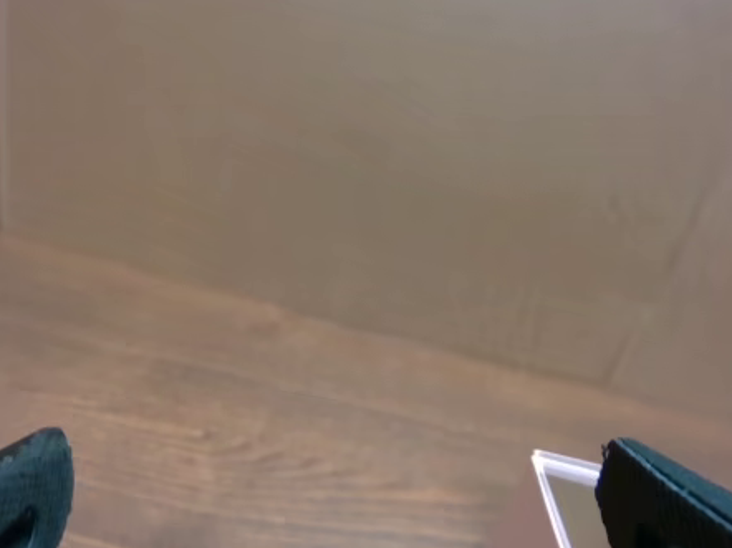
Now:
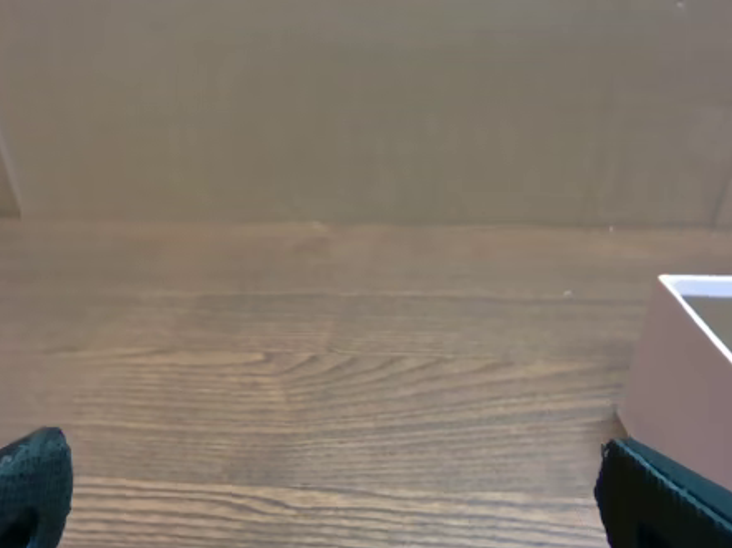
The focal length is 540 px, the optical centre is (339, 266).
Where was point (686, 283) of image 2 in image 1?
[550, 465]
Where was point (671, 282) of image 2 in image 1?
[539, 461]
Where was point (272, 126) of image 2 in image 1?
[256, 216]
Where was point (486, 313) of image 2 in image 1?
[399, 432]
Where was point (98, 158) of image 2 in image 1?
[90, 200]
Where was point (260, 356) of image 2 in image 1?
[200, 433]
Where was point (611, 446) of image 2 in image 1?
on the gripper
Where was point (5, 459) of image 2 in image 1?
on the gripper
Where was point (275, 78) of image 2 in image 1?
[270, 178]
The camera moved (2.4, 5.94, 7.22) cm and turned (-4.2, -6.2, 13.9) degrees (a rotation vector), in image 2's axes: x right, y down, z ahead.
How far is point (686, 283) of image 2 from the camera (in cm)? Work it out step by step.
In image 1: (550, 465)
Lens distortion: small
Corrected for the turn = (550, 465) rotated by (4.2, 6.2, -13.9) degrees = (654, 366)
Disparity in y = 366 − 283 = 83 px
Pixels from centre = 366 − 266 = 100 px
Depth = (focal length × move down − pixels from centre × move ahead) ÷ disparity = (540 × 5.94 − 100 × 7.22) ÷ 83 = (3207.6 − 722) ÷ 83 = 2485.6 ÷ 83 = 29.9 cm
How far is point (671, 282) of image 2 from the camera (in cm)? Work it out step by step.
In image 1: (539, 461)
Lens distortion: small
Corrected for the turn = (539, 461) rotated by (4.2, 6.2, -13.9) degrees = (641, 364)
Disparity in y = 364 − 282 = 82 px
Pixels from centre = 364 − 266 = 98 px
Depth = (focal length × move down − pixels from centre × move ahead) ÷ disparity = (540 × 5.94 − 98 × 7.22) ÷ 82 = (3207.6 − 707.56) ÷ 82 = 2500.04 ÷ 82 = 30.5 cm
